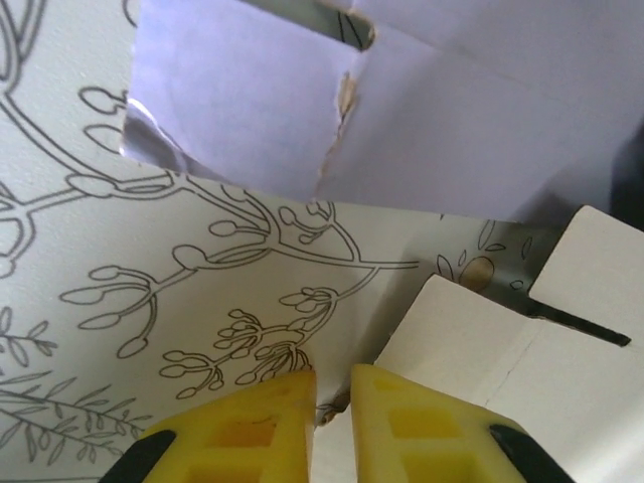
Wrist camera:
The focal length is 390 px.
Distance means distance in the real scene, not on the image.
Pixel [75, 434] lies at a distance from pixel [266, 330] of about 38 millimetres.
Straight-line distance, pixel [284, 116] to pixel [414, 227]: 42 millimetres.
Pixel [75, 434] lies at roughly 70 millimetres from the camera.
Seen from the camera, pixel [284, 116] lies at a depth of 57 millimetres.
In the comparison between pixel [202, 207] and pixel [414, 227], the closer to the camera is pixel [202, 207].
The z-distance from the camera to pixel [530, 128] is 77 millimetres.
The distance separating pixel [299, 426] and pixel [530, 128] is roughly 71 millimetres.
